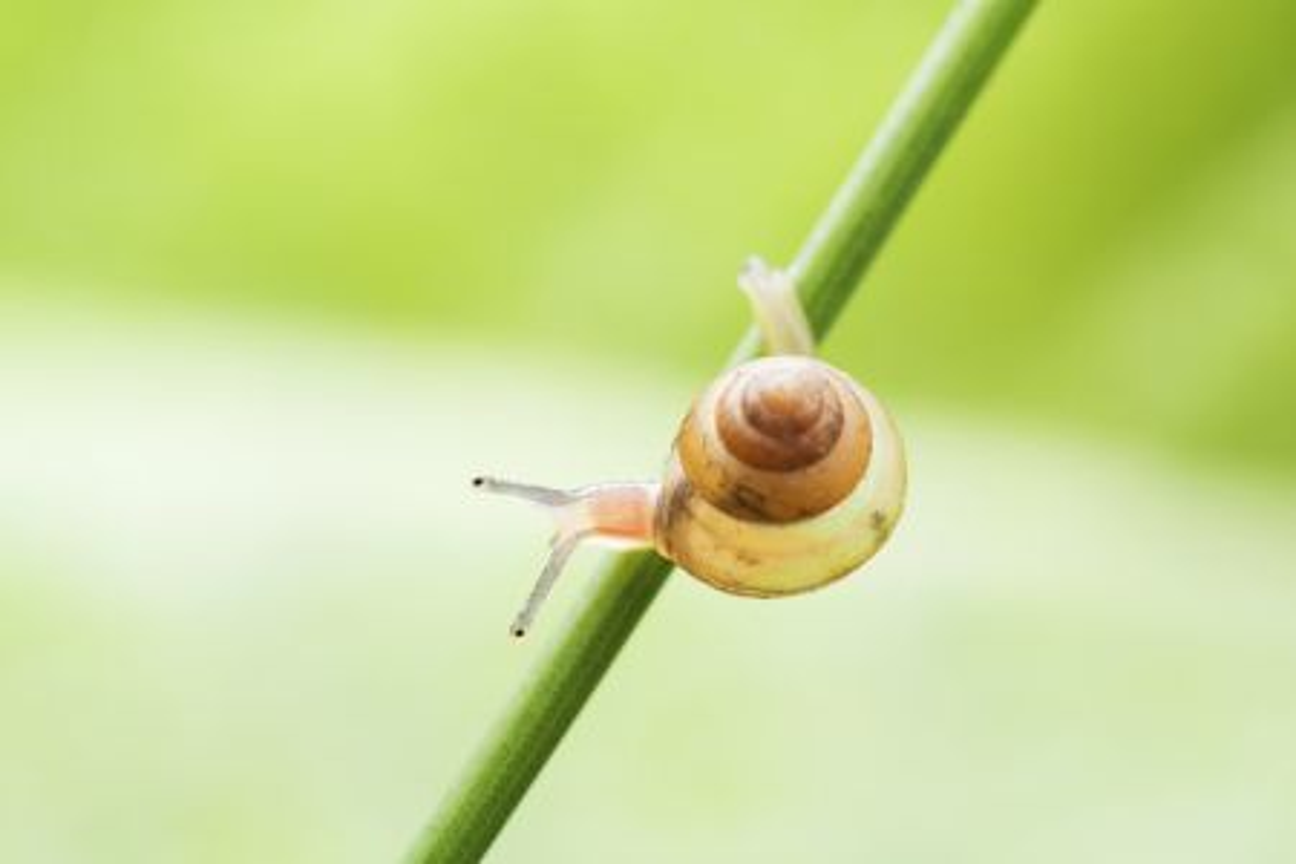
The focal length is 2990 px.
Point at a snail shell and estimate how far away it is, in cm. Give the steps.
Location: (781, 479)
Edges: (672, 560), (879, 404)
Apparent span = sqrt((879 - 672)^2 + (560 - 404)^2) = 259 px
Physical span ≈ 1.2 cm
Depth = focal length * physical span / apparent span = 2990 * 1.2 / 259 = 13.9 cm
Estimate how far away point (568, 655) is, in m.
0.121
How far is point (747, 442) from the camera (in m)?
0.141
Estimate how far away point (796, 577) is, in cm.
14.8
